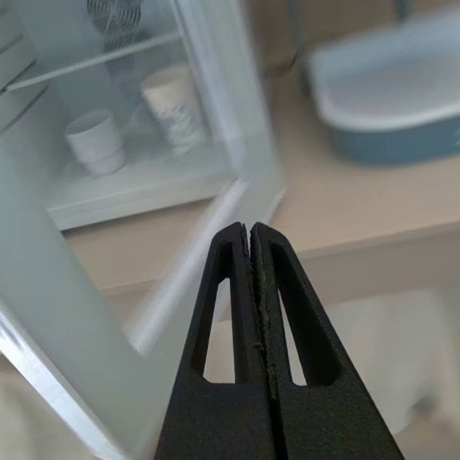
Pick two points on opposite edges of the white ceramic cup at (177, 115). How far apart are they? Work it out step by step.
True size ≈ 11.3 cm
Edge pixels: (162, 69), (189, 149)
Size in pixels = √((189 - 162)² + (149 - 69)²) = 84 px
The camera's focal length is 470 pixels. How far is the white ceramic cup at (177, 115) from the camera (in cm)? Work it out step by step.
Depth = focal length · true size / size in pixels = 470 · 11.3 / 84 = 63.2 cm
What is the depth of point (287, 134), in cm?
73.7
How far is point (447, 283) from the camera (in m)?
0.560
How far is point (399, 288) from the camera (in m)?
0.567
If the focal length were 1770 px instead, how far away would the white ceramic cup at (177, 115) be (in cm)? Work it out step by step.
Depth = focal length · true size / size in pixels = 1770 · 11.3 / 84 = 238.1 cm
